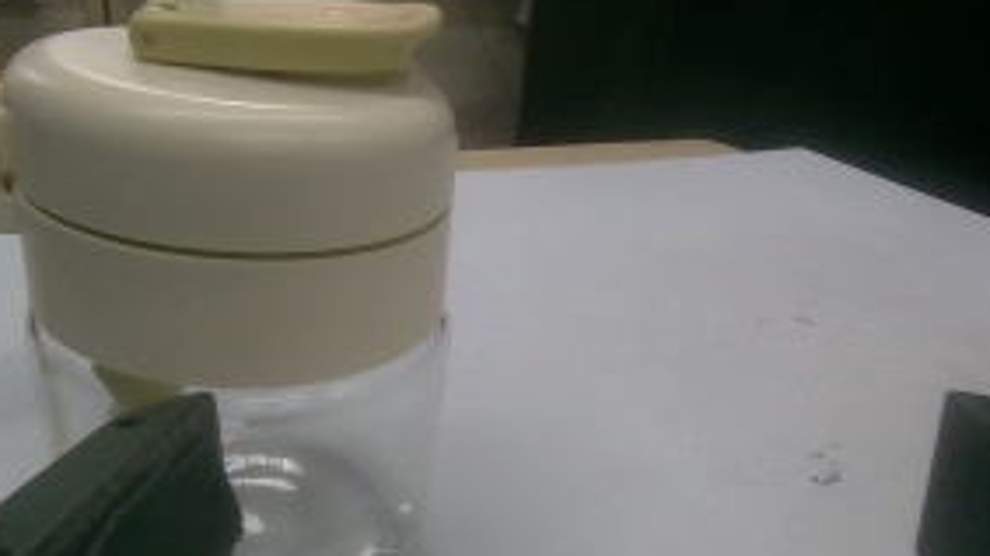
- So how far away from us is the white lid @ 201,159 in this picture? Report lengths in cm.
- The z-distance from the camera to the white lid @ 201,159 is 11.2 cm.
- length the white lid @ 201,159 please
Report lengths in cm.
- The longest visible dimension of the white lid @ 201,159 is 7.1 cm.
